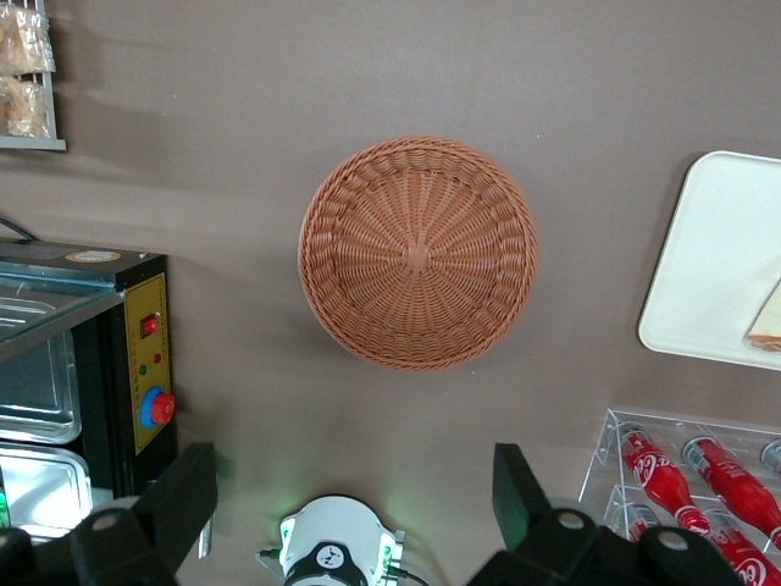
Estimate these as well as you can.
1. Can you confirm whether the basket seen at <419, 241> is wider than 51 cm?
1. Yes 2. No
2. No
2. From the viewpoint of the camera, is the tray seen at <716, 275> to the right or left of the basket seen at <419, 241>?
1. right 2. left
1. right
3. In which horizontal direction must the triangular white-bread sandwich seen at <760, 332> be translated to be centred in the frame?
1. right 2. left
2. left
4. vertically in the picture, does the triangular white-bread sandwich seen at <760, 332> go down or up to reach the basket seen at <419, 241>?
1. down 2. up
2. up
